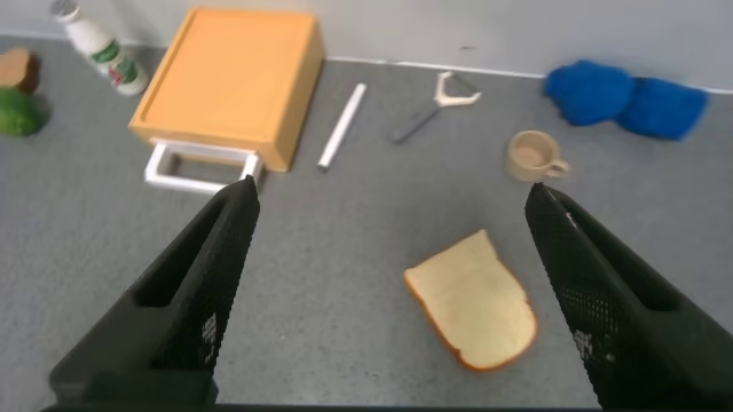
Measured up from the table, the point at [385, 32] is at 0.053 m.
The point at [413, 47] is 0.031 m above the table.
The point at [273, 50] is 0.072 m above the table.
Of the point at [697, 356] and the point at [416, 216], the point at [697, 356] is higher.
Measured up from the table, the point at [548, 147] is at 0.033 m.
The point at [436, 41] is 0.046 m above the table.
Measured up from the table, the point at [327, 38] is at 0.036 m.
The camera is 0.437 m above the table.
